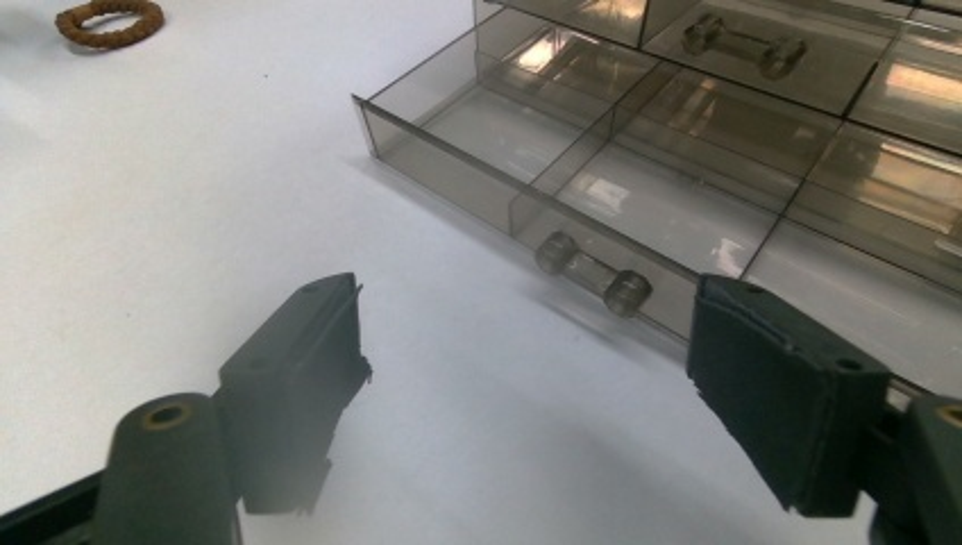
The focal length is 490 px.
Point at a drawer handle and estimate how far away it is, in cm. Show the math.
Pixel: (622, 289)
Opposite edges: (543, 243), (642, 303)
Span in pixels = √((642 − 543)² + (303 − 243)²) = 116 px
Real span ≈ 3.4 cm
Distance from the camera = focal length × real span / span in pixels = 490 × 3.4 / 116 = 14.4 cm
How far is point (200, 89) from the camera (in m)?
0.255
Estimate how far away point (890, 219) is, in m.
0.162
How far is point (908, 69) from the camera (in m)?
0.134
